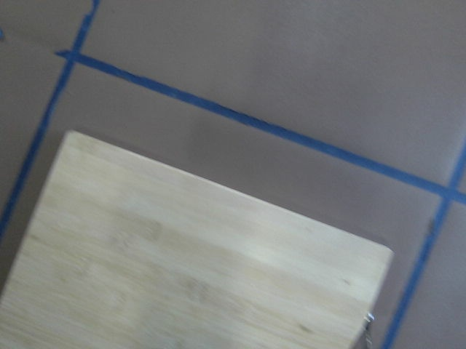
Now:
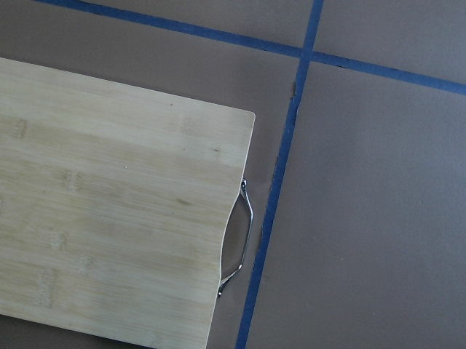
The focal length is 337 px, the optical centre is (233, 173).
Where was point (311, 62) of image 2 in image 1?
[452, 202]
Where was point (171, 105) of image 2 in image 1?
[307, 229]
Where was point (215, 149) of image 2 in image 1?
[345, 280]
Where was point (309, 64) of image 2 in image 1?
[450, 203]
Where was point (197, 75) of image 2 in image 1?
[334, 198]
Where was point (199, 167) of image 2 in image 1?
[326, 296]
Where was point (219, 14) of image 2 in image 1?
[365, 139]
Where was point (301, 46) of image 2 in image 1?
[445, 184]
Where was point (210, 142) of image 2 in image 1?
[340, 272]
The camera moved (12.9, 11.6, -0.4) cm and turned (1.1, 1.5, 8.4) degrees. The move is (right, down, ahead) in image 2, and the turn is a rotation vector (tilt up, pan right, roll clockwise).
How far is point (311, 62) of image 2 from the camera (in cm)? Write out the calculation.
Same point in image 1: (452, 202)
Lens distortion: small
Corrected for the turn = (452, 202) rotated by (-1.1, -1.5, -8.4) degrees = (442, 177)
Disparity in x = 442 - 311 = 131 px
Pixels from centre = 442 - 233 = 209 px
Depth = (focal length * move right - pixels from centre * move ahead) / disparity = (337 * 12.9 - 209 * (-0.4)) / 131 = (4347.3 - (-83.6)) / 131 = 4430.9 / 131 = 33.8 cm
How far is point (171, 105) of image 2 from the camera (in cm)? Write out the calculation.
Same point in image 1: (307, 229)
Lens distortion: small
Corrected for the turn = (307, 229) rotated by (-1.1, -1.5, -8.4) degrees = (306, 225)
Disparity in x = 306 - 171 = 135 px
Pixels from centre = 306 - 233 = 73 px
Depth = (focal length * move right - pixels from centre * move ahead) / disparity = (337 * 12.9 - 73 * (-0.4)) / 135 = (4347.3 - (-29.2)) / 135 = 4376.5 / 135 = 32.4 cm
